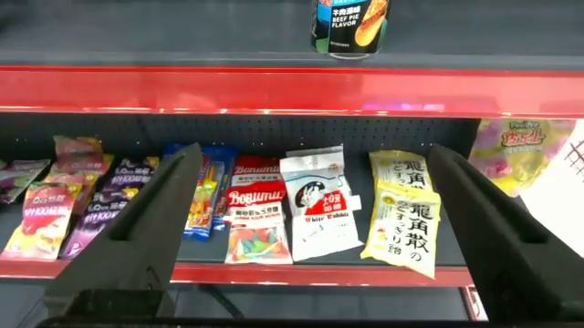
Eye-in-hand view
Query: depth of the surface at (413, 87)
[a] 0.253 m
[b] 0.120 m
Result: [a] 0.253 m
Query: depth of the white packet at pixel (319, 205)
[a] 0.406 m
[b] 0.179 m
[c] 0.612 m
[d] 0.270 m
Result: [c] 0.612 m
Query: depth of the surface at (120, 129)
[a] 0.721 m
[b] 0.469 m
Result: [a] 0.721 m
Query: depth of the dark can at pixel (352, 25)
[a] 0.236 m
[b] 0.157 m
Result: [a] 0.236 m
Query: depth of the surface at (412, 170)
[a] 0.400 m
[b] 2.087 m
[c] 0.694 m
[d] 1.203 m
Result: [c] 0.694 m
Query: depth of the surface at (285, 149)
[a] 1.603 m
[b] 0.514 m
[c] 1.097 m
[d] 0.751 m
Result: [d] 0.751 m
